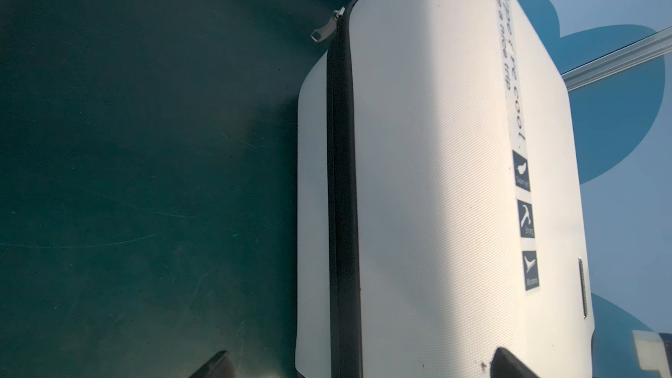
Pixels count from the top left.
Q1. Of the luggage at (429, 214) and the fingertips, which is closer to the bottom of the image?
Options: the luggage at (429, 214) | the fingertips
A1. the fingertips

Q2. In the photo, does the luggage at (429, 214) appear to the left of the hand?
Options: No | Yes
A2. No

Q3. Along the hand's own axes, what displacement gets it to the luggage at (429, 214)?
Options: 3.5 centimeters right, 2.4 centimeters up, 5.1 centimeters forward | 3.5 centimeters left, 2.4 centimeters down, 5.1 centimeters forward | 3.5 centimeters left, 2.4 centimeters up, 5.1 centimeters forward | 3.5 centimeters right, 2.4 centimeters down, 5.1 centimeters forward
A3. 3.5 centimeters right, 2.4 centimeters up, 5.1 centimeters forward

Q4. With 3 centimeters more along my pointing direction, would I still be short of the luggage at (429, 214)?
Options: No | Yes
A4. Yes

